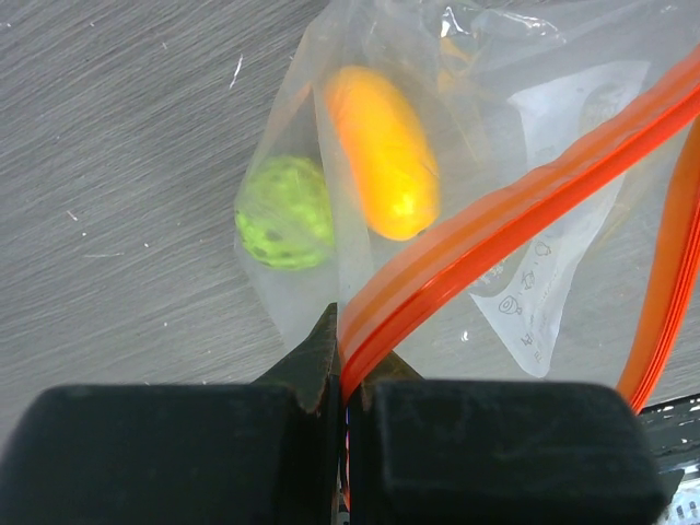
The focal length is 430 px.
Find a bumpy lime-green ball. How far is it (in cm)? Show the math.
Pixel: (286, 211)
Edge pixels: (275, 158), (290, 269)
Size in pixels = √((290 - 275)² + (269 - 158)²) = 112 px
Physical size ≈ 8.3 cm
Distance from the camera = focal length × physical size / size in pixels = 430 × 8.3 / 112 = 31.9 cm
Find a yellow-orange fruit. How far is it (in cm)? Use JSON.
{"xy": [383, 150], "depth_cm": 25.9}
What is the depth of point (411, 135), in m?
0.271
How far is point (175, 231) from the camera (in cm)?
35.2
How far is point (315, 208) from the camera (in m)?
0.299
